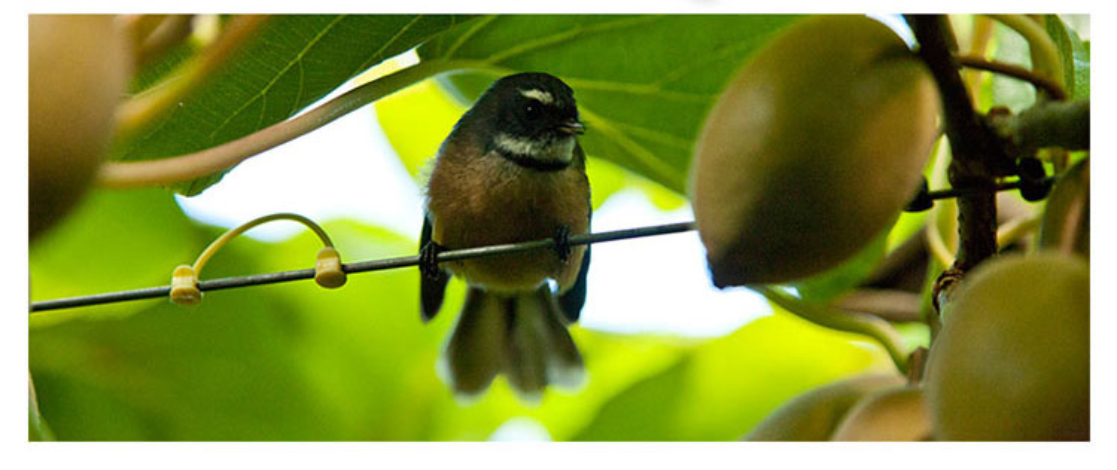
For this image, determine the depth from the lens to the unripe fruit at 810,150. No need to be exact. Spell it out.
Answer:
three hundred eighty-four millimetres
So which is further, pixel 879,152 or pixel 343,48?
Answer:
pixel 343,48
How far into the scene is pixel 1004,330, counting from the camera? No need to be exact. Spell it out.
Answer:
three hundred eighty-one millimetres
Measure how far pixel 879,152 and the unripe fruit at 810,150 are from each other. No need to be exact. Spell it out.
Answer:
fifteen millimetres
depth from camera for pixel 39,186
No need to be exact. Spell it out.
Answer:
three hundred thirty-seven millimetres
